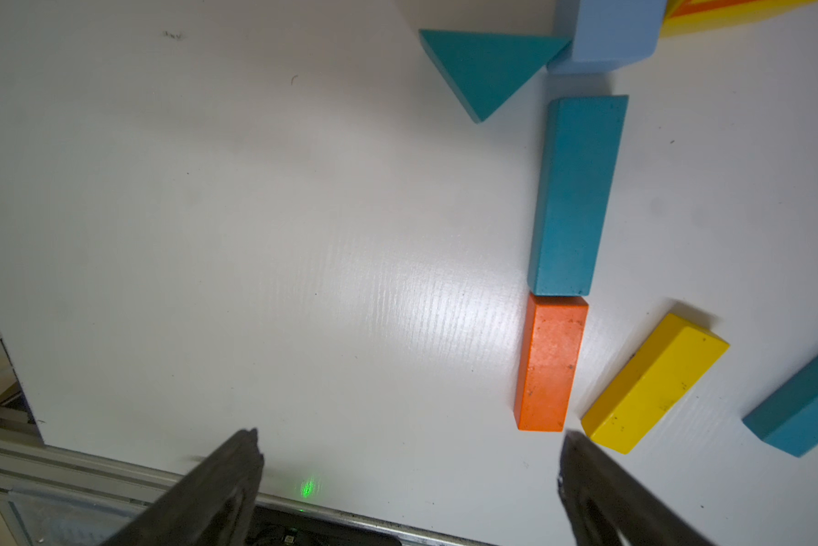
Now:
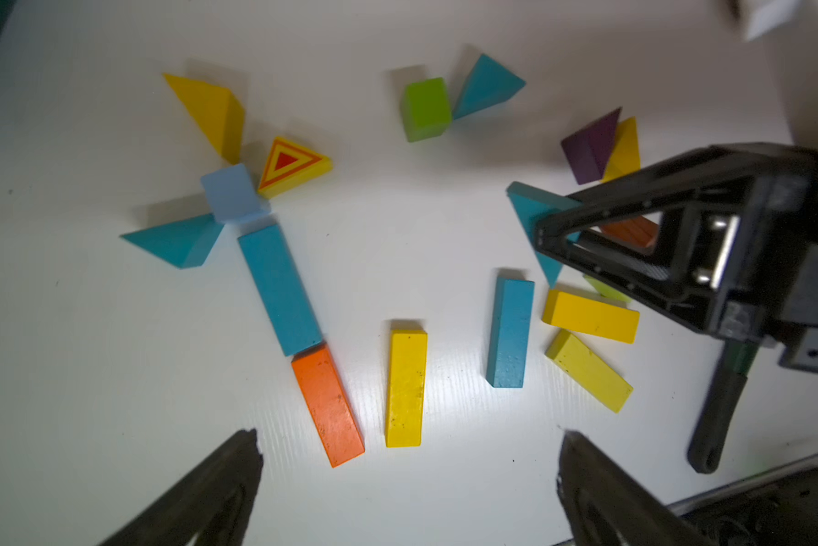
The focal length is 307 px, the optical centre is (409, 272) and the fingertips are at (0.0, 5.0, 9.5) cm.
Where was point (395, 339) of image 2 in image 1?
[684, 333]
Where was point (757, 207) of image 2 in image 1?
out of view
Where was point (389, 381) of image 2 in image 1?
[634, 374]
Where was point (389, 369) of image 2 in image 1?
[641, 359]
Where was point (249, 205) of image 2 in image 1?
[642, 46]
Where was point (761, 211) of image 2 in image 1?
out of view
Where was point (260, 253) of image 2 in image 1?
[579, 137]
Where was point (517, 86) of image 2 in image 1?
out of view
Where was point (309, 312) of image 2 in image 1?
[593, 254]
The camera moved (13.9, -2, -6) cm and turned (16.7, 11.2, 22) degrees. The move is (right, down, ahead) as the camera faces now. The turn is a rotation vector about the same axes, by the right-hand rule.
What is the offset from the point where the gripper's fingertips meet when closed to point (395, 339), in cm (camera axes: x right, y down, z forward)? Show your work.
Match in image 1: (684, 333)
Lens distortion: small
With the camera's turn undone = (684, 333) rotated by (-16.7, -11.2, -22) degrees = (620, 324)
Disparity in x = 620 - 395 = 225 px
Pixels from centre = 620 - 409 = 211 px
Depth = (focal length * move right - pixels from centre * move ahead) / disparity = (307 * 13.9 - 211 * (-6)) / 225 = (4267.3 - (-1266)) / 225 = 5533.3 / 225 = 24.6 cm
Right of the camera ≈ -1.1 cm
Down from the camera ≈ 5.0 cm
From the fingertips = (right, down, depth) - fingertips = (-1.1, 5.0, 24.6) - (0.0, 5.0, 9.5) = (-1.1, 0.0, 15.1) cm
Would the fingertips close on that exact spot? no
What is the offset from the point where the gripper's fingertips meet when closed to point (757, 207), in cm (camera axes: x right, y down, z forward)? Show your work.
Match in image 1: out of view, so can't triangulate
Depth by eye ≈ 11.3 cm
Right of the camera = (x - centre x) * depth / focal length = (757 - 409) * 11.3 / 307 = 12.8 cm
Down from the camera = (y - centre y) * depth / focal length = (207 - 272) * 11.3 / 307 = -2.4 cm
From the fingertips = (right, down, depth) - fingertips = (12.8, -2.4, 11.3) - (0.0, 5.0, 9.5) = (12.8, -7.4, 1.8) cm
Would the fingertips close on that exact spot? no
